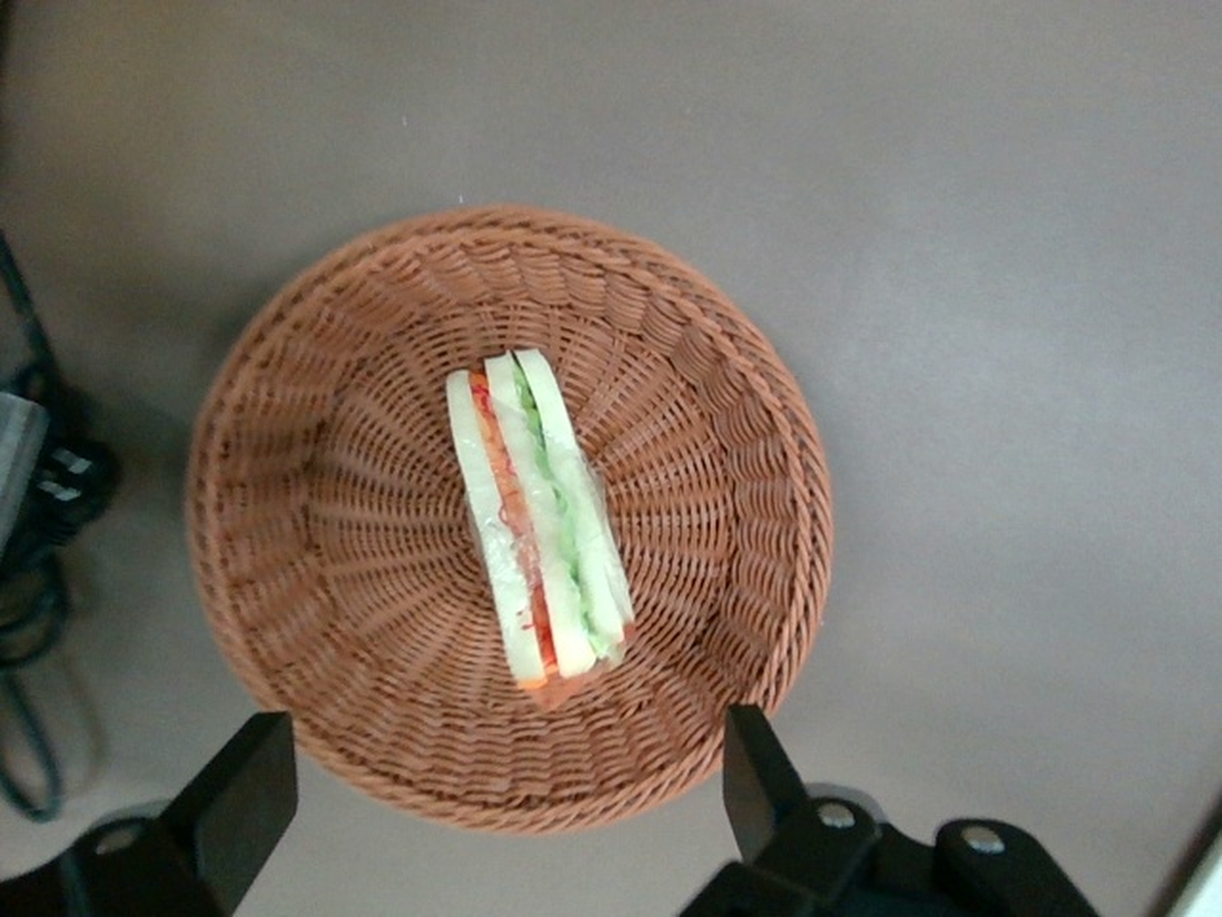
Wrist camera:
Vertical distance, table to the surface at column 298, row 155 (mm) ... 0
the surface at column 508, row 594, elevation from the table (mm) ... 117
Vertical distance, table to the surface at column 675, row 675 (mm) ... 16
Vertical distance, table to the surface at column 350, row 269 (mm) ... 58
